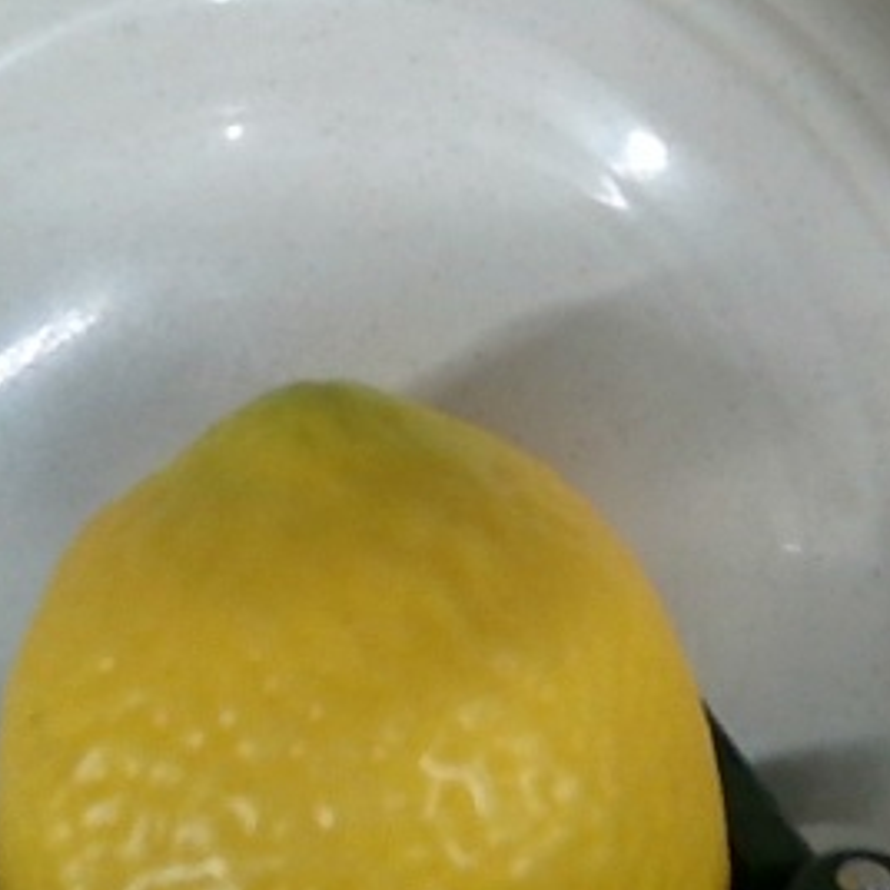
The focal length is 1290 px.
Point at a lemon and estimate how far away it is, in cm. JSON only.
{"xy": [356, 782], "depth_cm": 9.2}
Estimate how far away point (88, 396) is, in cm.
14.9
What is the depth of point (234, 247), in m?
0.145
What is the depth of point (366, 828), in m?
0.091
